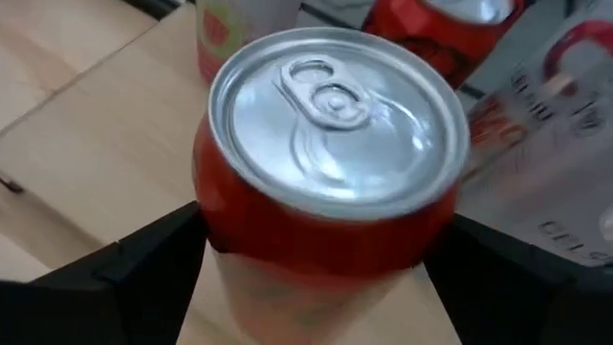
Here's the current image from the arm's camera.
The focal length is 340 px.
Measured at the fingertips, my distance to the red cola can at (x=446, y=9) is 4 inches.
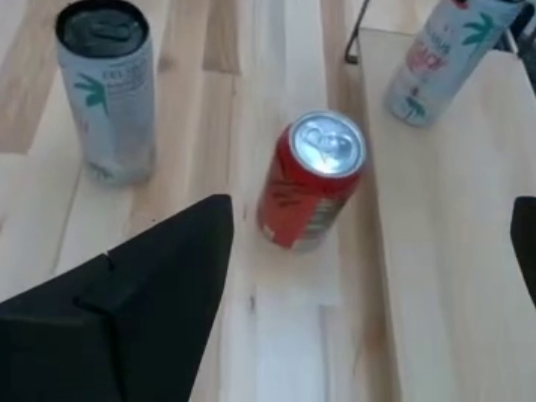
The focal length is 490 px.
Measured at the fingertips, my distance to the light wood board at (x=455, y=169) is 14 inches.
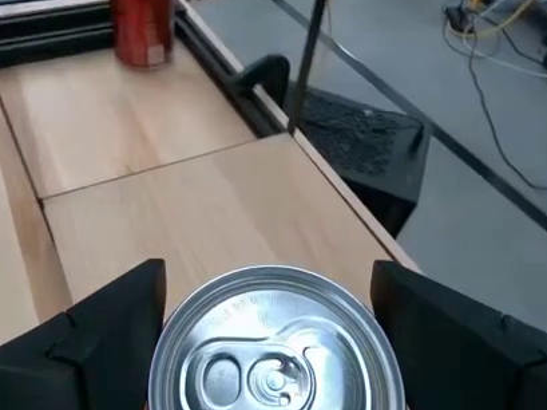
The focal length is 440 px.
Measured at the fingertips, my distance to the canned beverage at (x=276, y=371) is 1 inch.
